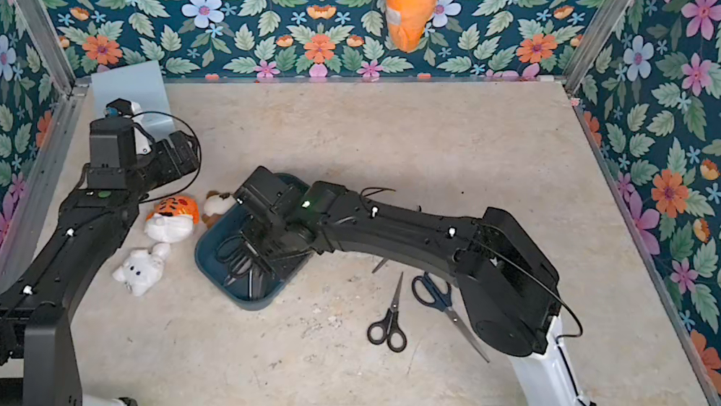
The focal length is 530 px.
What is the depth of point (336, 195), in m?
0.67
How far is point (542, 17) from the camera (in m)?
1.14
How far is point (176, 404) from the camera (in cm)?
81.7
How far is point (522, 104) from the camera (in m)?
1.19
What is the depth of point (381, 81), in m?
1.25
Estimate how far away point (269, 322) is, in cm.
88.4
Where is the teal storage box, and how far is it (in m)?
(217, 233), 0.919 m
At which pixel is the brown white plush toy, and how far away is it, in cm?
(217, 205), 98.9 cm
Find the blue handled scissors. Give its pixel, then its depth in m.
(435, 289), 0.908 m
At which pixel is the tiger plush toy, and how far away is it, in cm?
(174, 218), 94.0 cm
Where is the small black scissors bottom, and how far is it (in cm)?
(389, 331), 86.6 cm
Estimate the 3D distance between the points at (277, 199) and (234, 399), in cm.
34.0
